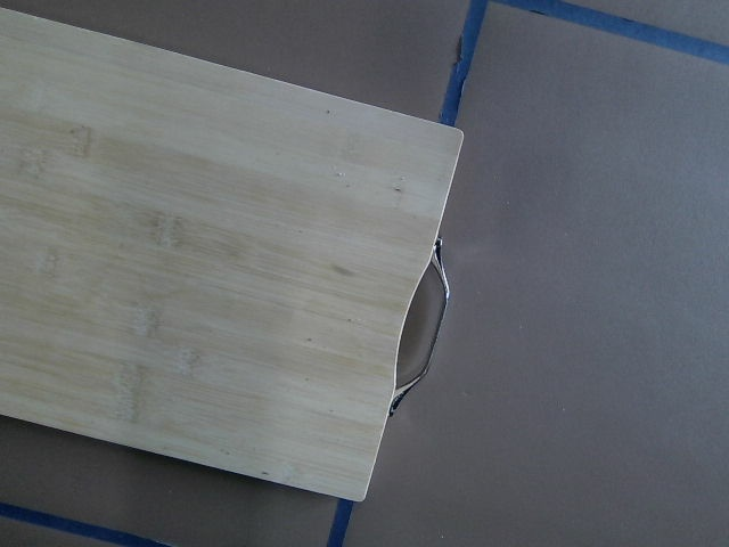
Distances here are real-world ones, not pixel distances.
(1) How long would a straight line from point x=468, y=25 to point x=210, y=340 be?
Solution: Approx. 25.2 cm
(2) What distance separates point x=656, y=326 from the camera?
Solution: Approx. 34.4 cm
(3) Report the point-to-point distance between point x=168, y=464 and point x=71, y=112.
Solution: Approx. 23.1 cm
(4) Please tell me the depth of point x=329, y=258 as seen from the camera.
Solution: Approx. 32.5 cm
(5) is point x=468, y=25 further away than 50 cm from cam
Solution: Nope
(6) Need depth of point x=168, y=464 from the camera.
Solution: Approx. 35.0 cm
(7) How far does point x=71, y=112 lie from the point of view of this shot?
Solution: Approx. 31.7 cm
